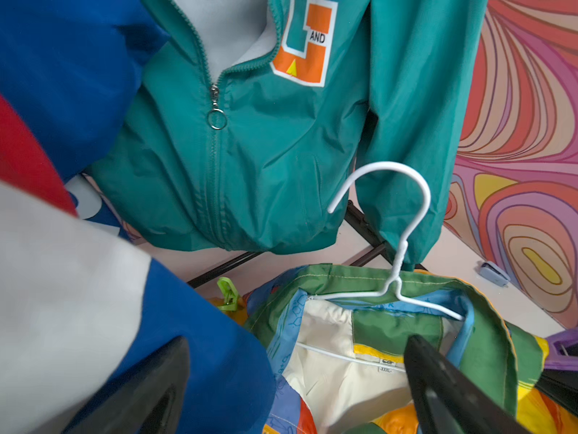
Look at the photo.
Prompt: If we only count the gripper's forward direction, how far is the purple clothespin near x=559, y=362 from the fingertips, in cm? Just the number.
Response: 5.8

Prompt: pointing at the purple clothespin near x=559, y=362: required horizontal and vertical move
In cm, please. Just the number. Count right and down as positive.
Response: [+20.6, +9.6]

